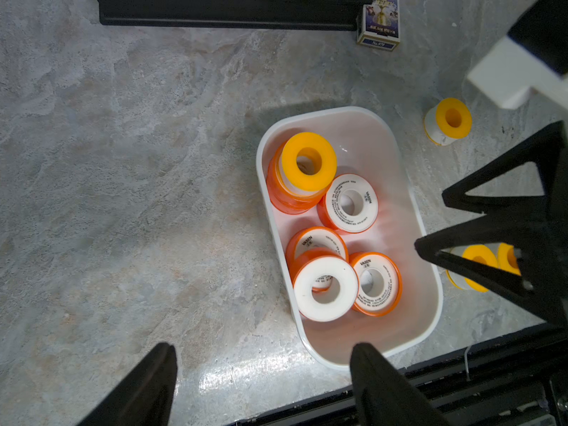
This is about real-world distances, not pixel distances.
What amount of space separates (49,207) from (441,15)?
623mm

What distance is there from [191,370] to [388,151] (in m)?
0.33

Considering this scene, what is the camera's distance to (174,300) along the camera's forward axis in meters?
0.26

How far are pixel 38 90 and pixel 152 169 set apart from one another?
159mm

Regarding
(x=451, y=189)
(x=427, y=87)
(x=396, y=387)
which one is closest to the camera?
(x=396, y=387)

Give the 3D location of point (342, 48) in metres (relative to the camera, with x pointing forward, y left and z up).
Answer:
(0.368, -0.085, 0.230)

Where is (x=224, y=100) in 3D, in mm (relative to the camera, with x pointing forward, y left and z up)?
(310, 80, 139)

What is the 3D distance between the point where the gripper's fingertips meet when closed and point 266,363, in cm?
21.1

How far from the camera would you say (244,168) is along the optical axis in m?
0.30

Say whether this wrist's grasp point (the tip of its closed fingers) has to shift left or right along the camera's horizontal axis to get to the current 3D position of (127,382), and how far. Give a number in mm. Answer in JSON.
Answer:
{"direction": "left", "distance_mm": 39}

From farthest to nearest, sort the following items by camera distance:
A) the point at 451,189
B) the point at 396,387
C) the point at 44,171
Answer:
the point at 44,171, the point at 451,189, the point at 396,387

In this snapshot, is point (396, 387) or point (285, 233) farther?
point (285, 233)

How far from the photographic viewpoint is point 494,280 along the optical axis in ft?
0.53

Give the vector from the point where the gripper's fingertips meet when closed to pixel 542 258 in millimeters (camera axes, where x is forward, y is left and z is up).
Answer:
(40, -141, 30)

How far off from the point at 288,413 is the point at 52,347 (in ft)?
0.87

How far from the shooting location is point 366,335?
0.893ft

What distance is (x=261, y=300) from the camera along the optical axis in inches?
11.11

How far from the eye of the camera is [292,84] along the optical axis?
0.34 metres

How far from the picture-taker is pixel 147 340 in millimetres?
247

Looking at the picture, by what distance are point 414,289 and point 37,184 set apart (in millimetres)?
449

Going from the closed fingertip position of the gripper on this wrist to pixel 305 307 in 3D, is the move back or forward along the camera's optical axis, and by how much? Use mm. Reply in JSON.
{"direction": "forward", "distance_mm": 165}

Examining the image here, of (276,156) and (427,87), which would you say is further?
(427,87)

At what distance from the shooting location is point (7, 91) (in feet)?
0.83

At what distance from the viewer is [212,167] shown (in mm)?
293

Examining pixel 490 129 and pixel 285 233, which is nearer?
pixel 285 233

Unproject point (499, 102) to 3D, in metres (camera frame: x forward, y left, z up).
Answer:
(0.133, -0.110, 0.053)

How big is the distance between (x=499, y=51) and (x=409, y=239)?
20.7 centimetres
